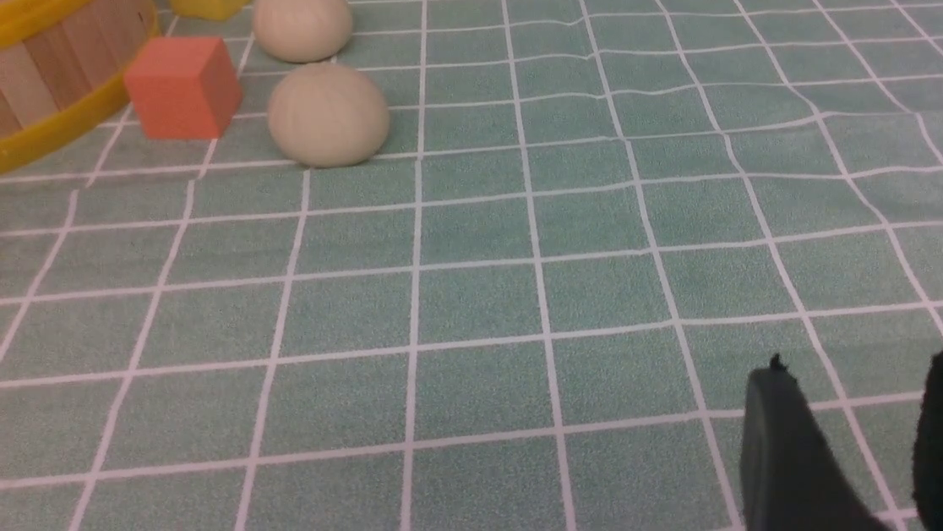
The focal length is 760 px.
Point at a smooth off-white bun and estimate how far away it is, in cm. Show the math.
Location: (328, 115)
Opposite edges: (268, 114), (389, 114)
Size in pixels = 389 - 268 = 121 px
Real size ~ 5.2 cm
Distance from the camera = focal length * real size / size in pixels = 760 * 5.2 / 121 = 32.7 cm
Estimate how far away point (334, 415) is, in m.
0.256
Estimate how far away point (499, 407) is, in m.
0.257
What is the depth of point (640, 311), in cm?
28.5
